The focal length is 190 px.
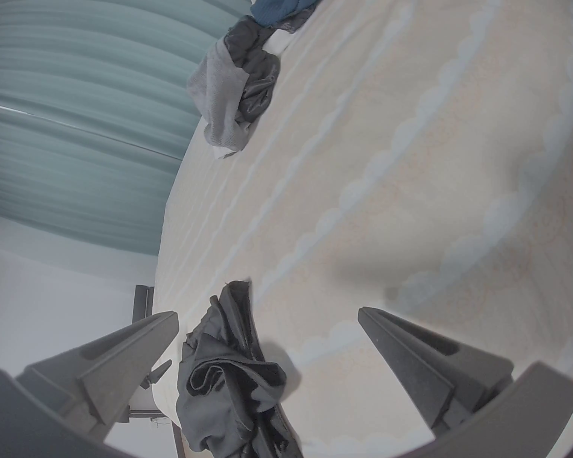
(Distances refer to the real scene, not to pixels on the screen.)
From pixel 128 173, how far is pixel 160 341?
1.922 metres

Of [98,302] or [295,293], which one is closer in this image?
[295,293]

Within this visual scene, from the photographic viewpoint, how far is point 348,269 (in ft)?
0.429

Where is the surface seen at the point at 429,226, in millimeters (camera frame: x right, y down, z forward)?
(79, 0, 95)

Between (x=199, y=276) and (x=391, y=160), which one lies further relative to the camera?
(x=199, y=276)

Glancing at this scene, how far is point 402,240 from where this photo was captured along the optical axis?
0.349 ft

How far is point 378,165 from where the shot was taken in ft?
0.409

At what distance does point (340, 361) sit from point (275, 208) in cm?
15.4

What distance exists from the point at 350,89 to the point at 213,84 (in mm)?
223

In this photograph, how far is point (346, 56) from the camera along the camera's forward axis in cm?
15.7

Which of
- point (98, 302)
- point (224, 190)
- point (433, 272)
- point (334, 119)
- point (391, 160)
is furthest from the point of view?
point (98, 302)

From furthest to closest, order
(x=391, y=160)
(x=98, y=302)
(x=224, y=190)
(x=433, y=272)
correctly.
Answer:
1. (x=98, y=302)
2. (x=224, y=190)
3. (x=391, y=160)
4. (x=433, y=272)

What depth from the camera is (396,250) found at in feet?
0.354

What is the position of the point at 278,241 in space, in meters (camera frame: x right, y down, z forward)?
(-0.007, 0.013, 0.195)

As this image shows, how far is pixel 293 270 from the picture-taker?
0.563 ft

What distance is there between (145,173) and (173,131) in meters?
0.498

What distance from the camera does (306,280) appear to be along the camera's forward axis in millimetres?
158

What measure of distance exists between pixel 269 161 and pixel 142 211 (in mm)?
2081

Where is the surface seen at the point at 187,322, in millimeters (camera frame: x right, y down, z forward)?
(-217, 215, 384)

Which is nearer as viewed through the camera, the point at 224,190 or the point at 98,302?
the point at 224,190

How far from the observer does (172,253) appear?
2.264 ft

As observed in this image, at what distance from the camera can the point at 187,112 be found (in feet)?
3.838

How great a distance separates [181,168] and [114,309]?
2.085m
